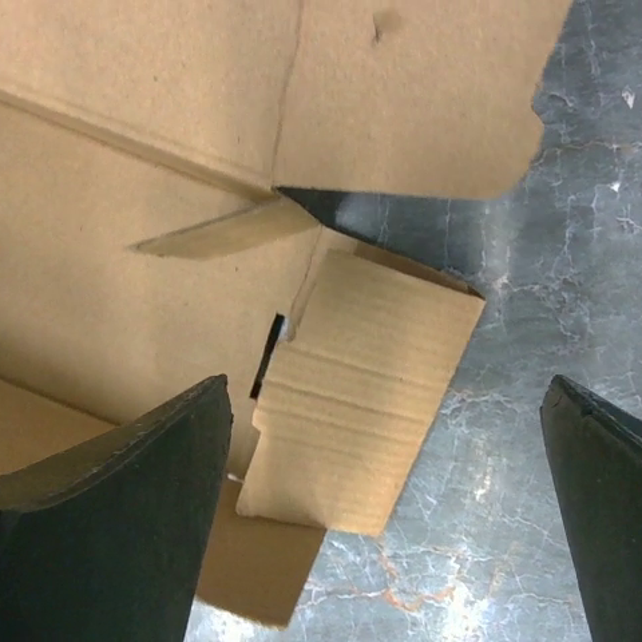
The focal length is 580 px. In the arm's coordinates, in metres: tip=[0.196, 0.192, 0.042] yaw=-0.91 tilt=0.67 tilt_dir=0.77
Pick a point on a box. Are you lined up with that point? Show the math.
Box: at (76, 264)
Going straight down, the gripper lands at: (390, 370)
Offset right in the image ≈ -0.100 m
Offset up in the image ≈ 0.028 m
Image right, in the arm's axes = (cos(yaw), sin(yaw)) = (cos(-0.91), sin(-0.91)) = (0.614, -0.790)
Image up, in the arm's axes = (-sin(yaw), cos(yaw)) = (0.790, 0.614)
Move = offset right * image right + offset up * image up = -0.100 * (0.614, -0.790) + 0.028 * (0.790, 0.614) = (-0.039, 0.096) m
Goal = tip + move = (0.196, 0.192) + (-0.039, 0.096) = (0.157, 0.288) m
Distance to move = sqrt((-0.039)^2 + 0.096^2) = 0.104 m
Lined up (within 0.02 m)? 0.104 >= 0.02, so no
